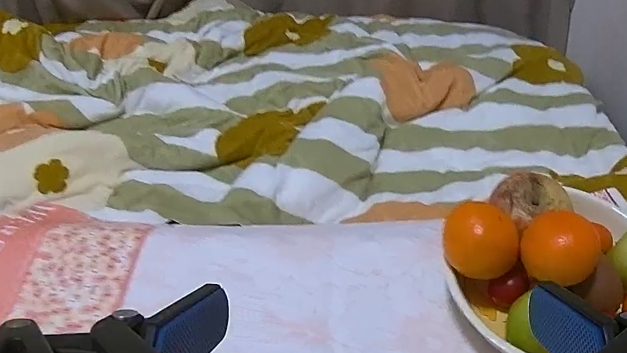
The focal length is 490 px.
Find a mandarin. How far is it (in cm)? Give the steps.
Position in the image: (480, 234)
Edges: (480, 202), (480, 279)
Apparent size = 279 − 202 = 77 px
Actual size ≈ 5.4 cm
Distance = focal length × actual size / apparent size = 490 × 5.4 / 77 = 34.4 cm
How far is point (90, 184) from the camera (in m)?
0.717
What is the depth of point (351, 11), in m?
1.448
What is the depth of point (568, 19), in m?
1.352
